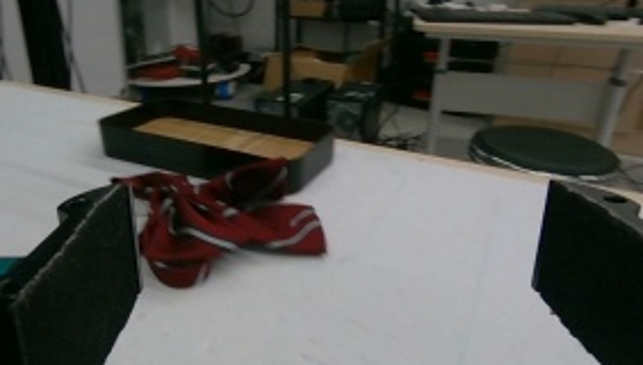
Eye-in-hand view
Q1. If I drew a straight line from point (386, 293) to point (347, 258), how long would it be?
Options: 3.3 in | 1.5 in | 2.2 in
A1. 1.5 in

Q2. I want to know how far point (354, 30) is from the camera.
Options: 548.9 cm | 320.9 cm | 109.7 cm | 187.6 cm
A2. 320.9 cm

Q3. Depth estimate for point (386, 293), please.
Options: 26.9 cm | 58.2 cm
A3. 26.9 cm

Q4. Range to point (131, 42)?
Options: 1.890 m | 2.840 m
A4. 2.840 m

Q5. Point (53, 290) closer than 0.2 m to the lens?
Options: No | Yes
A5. Yes

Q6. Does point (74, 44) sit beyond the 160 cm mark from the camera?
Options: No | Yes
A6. Yes

